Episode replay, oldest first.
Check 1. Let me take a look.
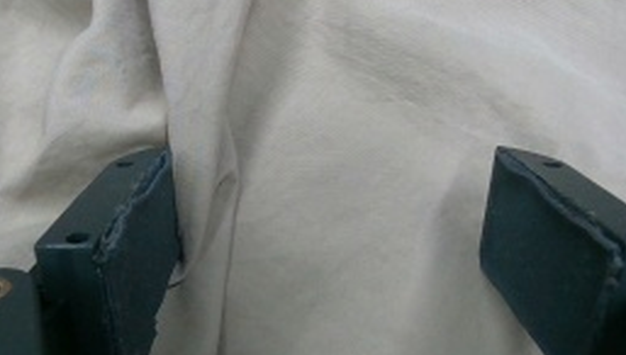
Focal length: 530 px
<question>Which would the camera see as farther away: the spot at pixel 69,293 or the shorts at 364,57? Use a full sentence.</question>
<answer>Of the spot at pixel 69,293 and the shorts at 364,57, the more remote from the camera is the shorts at 364,57.</answer>
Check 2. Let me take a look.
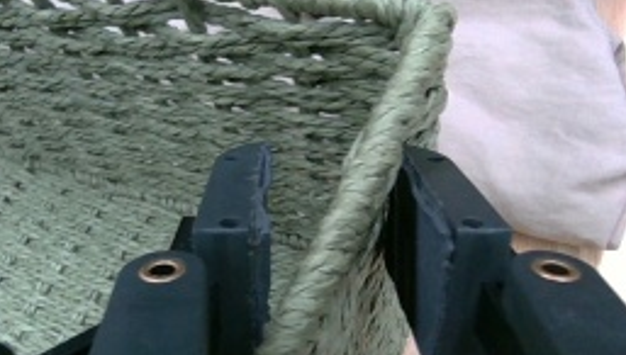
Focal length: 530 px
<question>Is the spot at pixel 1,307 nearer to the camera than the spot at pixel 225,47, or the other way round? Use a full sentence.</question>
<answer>Out of the spot at pixel 225,47 and the spot at pixel 1,307, closest to the camera is the spot at pixel 225,47.</answer>
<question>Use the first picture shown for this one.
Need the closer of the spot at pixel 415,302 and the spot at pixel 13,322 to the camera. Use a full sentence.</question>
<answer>Looking at the spot at pixel 415,302 and the spot at pixel 13,322, the camera sits closer to the spot at pixel 13,322.</answer>
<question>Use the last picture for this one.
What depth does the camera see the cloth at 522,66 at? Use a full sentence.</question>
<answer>The estimated depth of the cloth at 522,66 from the camera is 0.224 m.</answer>
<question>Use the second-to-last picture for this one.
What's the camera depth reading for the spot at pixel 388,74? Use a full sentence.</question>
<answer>Measured from the camera, the spot at pixel 388,74 is 0.120 m away.</answer>
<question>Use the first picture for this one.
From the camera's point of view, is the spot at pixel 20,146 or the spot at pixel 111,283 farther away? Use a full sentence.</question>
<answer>Of the spot at pixel 111,283 and the spot at pixel 20,146, the more distant from the viewpoint is the spot at pixel 20,146.</answer>
